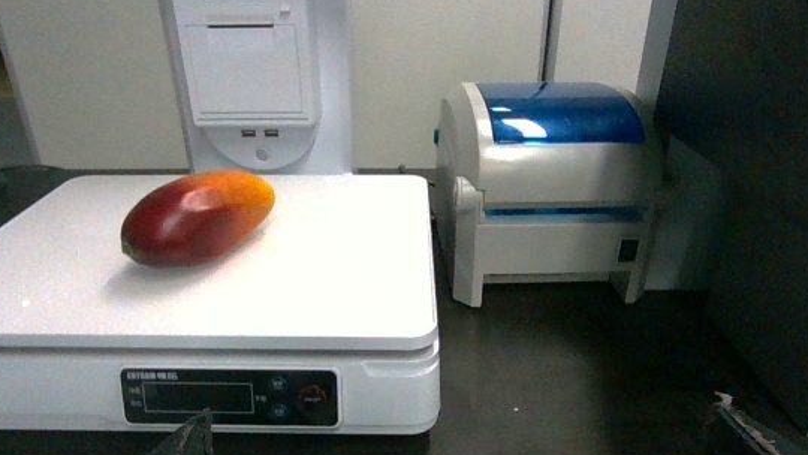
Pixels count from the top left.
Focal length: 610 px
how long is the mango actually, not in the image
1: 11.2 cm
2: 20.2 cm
1

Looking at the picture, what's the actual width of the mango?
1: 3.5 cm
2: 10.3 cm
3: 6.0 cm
3

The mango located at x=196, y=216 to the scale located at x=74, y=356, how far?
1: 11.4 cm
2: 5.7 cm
1

